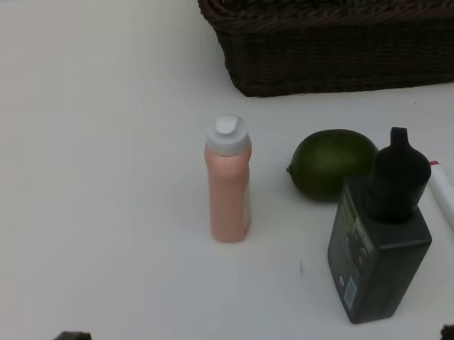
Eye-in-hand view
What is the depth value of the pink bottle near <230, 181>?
It's roughly 37.3 centimeters from the lens.

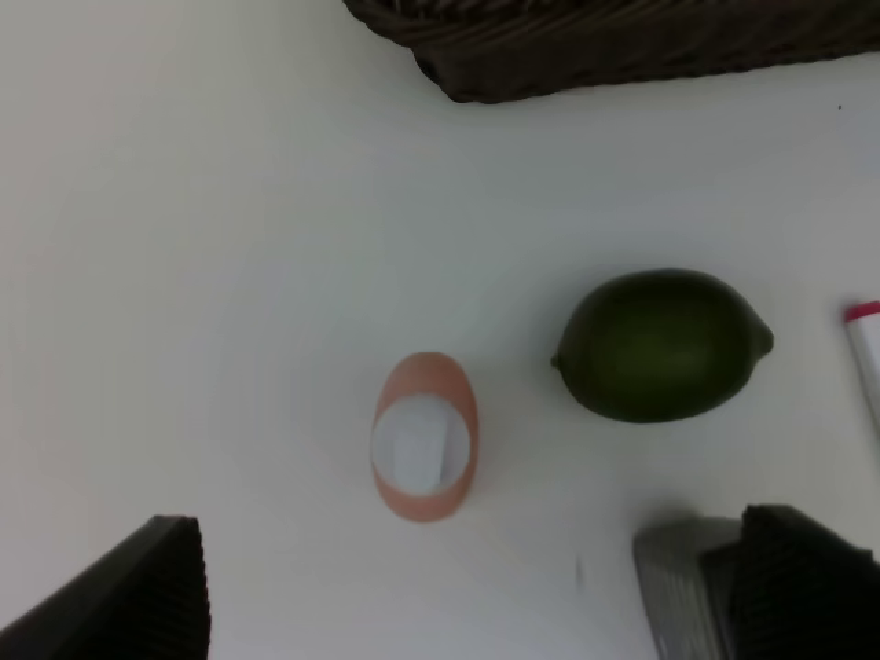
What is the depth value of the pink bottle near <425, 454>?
It's roughly 22.4 centimeters from the lens.

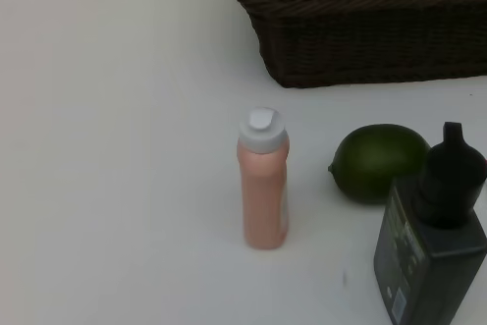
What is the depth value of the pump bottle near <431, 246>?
It's roughly 30.9 centimeters from the lens.

